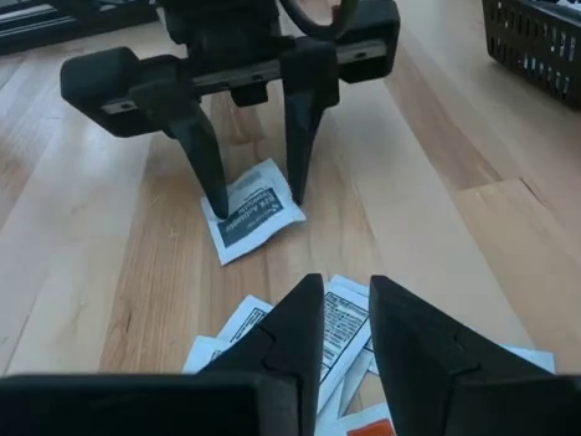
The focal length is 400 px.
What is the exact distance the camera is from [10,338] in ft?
0.643

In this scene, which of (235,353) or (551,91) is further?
(551,91)

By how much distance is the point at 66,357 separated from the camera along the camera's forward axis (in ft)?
0.601

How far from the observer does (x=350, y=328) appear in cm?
16.0

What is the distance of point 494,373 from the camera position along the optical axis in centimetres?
5.7

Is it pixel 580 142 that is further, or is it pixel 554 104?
pixel 554 104

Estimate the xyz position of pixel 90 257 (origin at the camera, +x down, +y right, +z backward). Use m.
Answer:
(0.022, -0.109, -0.224)

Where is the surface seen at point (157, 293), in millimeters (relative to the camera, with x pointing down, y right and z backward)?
(37, -64, -198)

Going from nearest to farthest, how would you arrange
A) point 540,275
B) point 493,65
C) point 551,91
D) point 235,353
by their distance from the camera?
point 235,353, point 540,275, point 551,91, point 493,65

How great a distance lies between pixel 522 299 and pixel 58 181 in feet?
0.940

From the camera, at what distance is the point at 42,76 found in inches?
16.70

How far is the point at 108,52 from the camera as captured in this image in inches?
8.49

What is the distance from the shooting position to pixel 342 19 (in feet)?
0.621

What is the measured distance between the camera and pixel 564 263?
0.543 feet

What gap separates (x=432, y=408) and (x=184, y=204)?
7.88 inches

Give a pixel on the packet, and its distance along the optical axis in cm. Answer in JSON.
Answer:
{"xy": [252, 214], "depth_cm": 21.9}

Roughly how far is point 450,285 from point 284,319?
116 millimetres

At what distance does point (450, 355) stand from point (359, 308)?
4.15 inches
